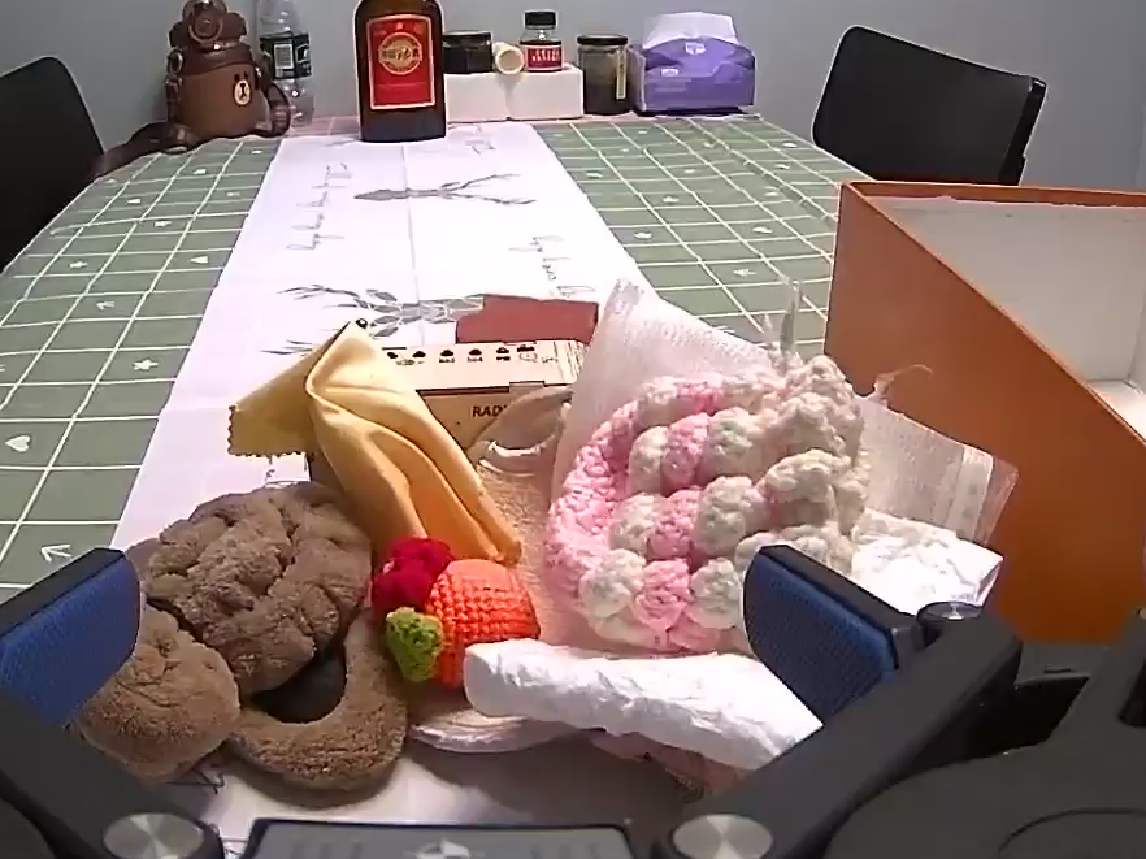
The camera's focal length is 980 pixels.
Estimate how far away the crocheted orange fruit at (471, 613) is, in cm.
30.0
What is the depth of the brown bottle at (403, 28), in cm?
108.3
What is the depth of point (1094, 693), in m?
0.074
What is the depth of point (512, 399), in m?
0.359
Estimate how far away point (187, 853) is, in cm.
6.2
